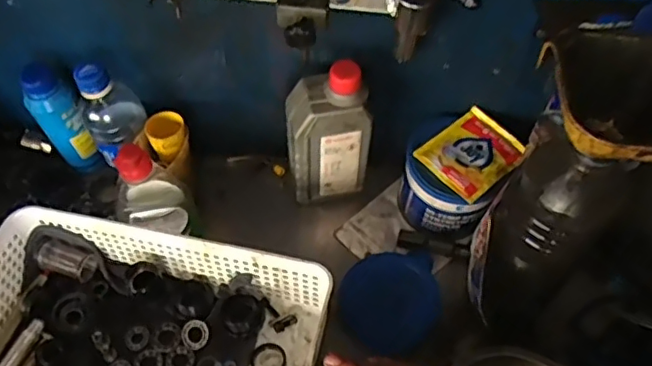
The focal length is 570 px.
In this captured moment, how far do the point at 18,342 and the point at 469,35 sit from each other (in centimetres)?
52.2

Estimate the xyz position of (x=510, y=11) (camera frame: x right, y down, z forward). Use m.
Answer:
(0.166, -0.154, 0.514)

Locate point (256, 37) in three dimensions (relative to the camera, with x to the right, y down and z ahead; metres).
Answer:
(-0.068, -0.142, 0.561)

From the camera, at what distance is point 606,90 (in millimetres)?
383

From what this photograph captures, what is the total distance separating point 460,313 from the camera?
0.60 metres

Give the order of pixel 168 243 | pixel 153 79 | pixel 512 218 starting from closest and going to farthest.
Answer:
pixel 512 218 → pixel 168 243 → pixel 153 79

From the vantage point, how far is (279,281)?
1.836 feet

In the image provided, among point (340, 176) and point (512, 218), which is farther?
point (340, 176)

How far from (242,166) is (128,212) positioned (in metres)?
0.17

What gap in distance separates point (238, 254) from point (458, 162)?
0.781ft

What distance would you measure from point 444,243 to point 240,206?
0.808 ft

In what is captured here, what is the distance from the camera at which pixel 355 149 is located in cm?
59.2

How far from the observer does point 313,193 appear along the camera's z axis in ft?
2.11

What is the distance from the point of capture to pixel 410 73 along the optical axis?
0.60 meters

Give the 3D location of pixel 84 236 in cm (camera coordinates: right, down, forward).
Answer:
(-24.5, 5.4, 58.1)

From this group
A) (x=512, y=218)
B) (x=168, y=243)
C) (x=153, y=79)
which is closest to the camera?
(x=512, y=218)

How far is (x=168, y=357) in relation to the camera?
0.55m

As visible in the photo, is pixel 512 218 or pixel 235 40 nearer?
pixel 512 218

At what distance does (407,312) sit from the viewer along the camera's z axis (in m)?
0.59

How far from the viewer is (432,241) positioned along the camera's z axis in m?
0.62

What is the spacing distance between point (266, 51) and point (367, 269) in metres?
0.25

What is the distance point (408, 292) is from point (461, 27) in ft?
0.88
